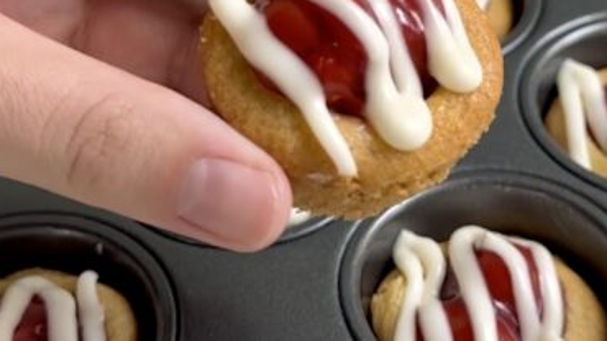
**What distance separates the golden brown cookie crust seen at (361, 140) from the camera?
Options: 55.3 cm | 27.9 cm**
27.9 cm

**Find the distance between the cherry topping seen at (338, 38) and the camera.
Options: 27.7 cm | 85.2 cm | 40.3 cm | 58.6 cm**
27.7 cm

